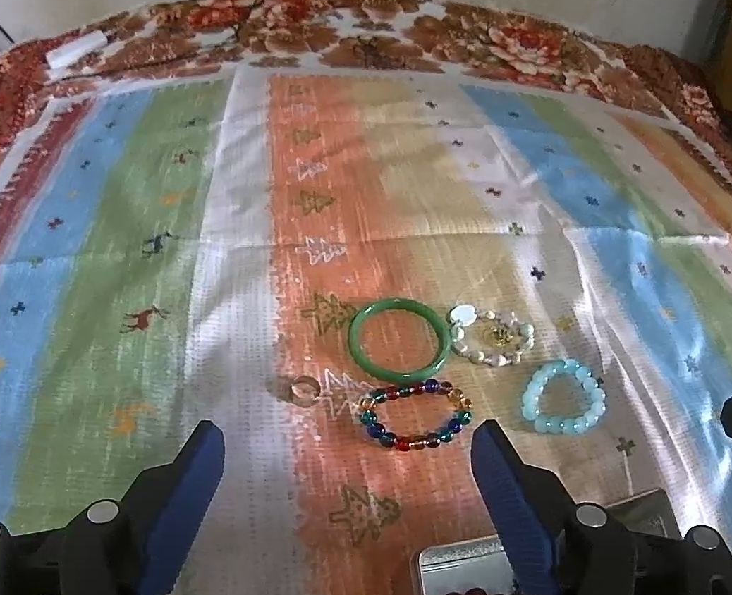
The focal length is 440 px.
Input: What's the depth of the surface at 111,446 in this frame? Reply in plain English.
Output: About 22 centimeters from the camera.
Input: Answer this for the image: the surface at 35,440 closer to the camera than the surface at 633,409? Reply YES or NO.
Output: YES
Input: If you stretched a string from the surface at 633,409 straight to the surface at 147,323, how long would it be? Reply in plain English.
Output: It's about 37 centimeters.
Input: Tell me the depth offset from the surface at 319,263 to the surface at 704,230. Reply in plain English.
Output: The surface at 704,230 is farther by 13 centimeters.
